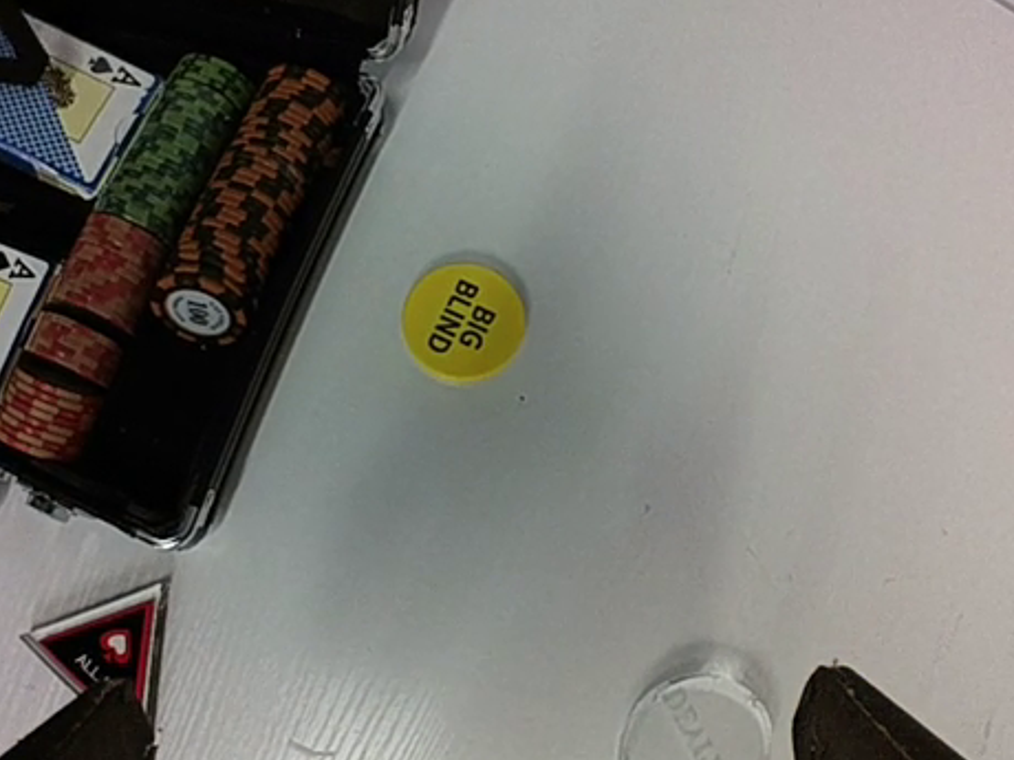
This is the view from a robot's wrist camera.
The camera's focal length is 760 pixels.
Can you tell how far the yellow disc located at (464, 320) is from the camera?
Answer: 30.9 cm.
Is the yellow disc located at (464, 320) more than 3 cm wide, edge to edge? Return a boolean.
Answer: True
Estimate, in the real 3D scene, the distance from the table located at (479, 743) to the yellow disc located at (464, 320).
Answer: 16.9 cm.
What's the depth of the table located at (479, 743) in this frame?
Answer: 26.4 cm.
